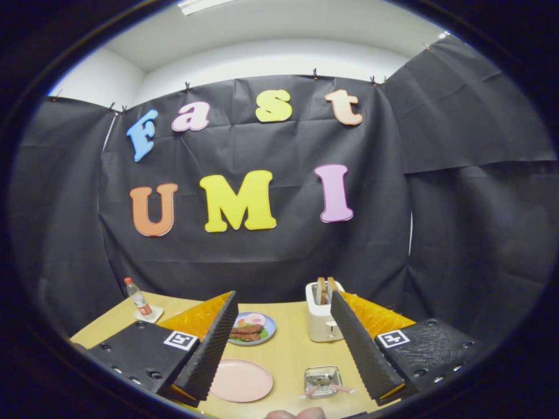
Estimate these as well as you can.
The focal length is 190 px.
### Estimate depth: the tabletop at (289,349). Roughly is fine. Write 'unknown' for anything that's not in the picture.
approximately 0.42 metres

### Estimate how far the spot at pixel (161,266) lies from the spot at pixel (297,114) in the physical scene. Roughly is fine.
approximately 1.21 metres

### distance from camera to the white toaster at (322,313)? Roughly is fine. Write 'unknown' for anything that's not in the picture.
approximately 0.42 metres

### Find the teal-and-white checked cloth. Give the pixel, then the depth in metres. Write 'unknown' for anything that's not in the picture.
unknown

